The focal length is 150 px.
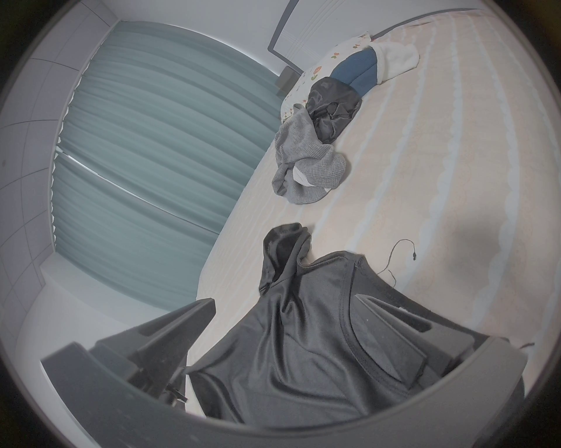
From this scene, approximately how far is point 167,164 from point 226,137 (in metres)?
0.614

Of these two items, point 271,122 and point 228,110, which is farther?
point 271,122

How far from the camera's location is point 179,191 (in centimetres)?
128.8

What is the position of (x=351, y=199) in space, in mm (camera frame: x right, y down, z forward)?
(109, -38, 214)

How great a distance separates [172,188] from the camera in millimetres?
1254

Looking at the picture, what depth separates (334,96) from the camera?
27.1 cm

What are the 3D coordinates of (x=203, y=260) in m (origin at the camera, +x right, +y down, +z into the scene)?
(-0.899, 0.422, 1.646)

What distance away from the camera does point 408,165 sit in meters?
0.149

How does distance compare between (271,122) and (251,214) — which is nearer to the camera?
(251,214)

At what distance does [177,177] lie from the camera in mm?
1229

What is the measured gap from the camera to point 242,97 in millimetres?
1111

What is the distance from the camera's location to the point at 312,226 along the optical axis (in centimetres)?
26.6

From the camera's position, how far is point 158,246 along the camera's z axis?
4.661ft

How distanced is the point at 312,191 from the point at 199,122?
1403 mm

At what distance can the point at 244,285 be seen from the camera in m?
0.391

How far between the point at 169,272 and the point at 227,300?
1688mm

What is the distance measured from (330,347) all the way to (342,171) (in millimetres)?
249

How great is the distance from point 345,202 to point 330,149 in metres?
0.098

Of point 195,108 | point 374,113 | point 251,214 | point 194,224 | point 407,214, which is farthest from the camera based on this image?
point 194,224

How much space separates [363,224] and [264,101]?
1556 mm

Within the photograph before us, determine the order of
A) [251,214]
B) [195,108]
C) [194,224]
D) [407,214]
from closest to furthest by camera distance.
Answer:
[407,214], [251,214], [195,108], [194,224]

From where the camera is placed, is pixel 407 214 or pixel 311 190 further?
pixel 311 190

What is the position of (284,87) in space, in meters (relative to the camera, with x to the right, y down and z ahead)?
(0.038, -1.245, 1.084)
